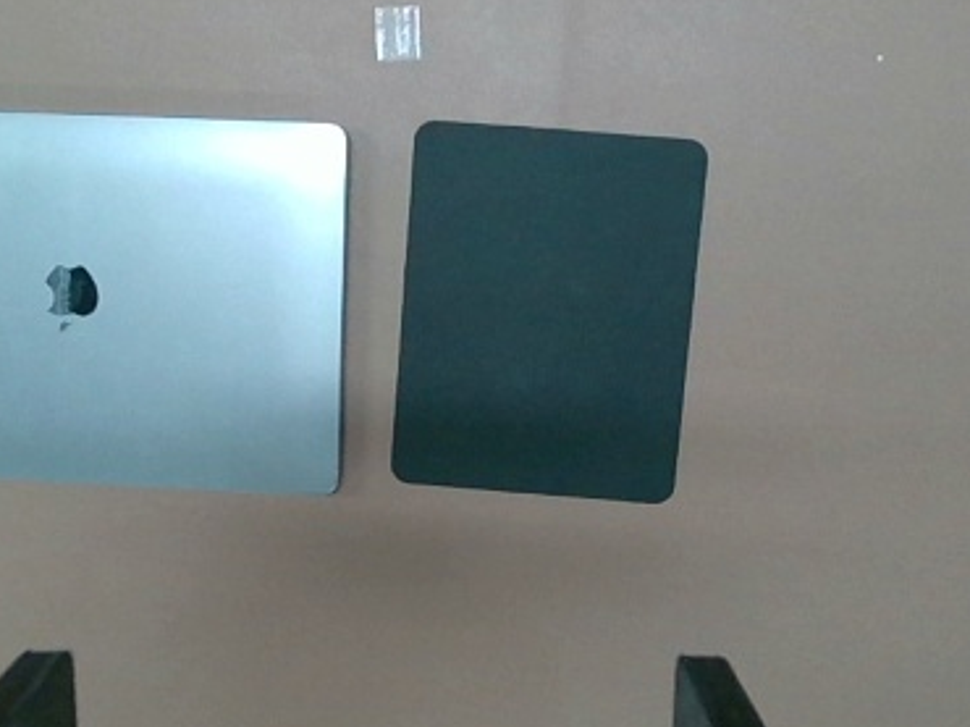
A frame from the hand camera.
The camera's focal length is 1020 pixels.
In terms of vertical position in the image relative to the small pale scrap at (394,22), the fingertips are further down.
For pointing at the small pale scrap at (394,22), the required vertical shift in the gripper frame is up.
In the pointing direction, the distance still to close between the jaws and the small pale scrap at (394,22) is 16 in.
